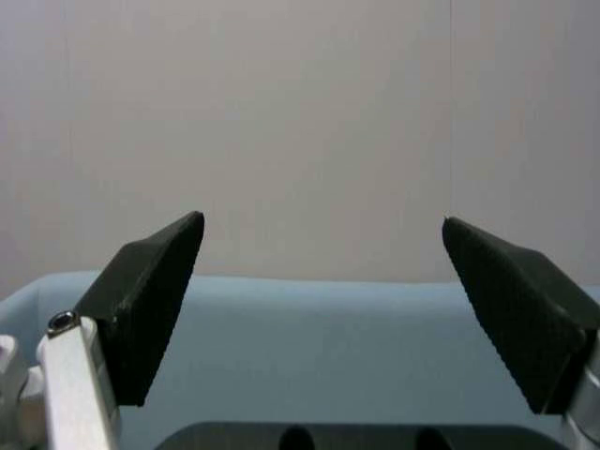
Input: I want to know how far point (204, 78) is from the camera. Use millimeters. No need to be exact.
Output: Approximately 808mm.
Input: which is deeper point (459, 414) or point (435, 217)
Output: Point (435, 217).
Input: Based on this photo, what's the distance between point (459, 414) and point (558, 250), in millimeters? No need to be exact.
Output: Approximately 386mm.
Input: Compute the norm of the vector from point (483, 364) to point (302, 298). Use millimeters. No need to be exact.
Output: Approximately 383mm.
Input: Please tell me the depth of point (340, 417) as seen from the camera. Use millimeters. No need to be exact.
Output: Approximately 676mm.
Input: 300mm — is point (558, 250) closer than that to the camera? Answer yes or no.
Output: No.
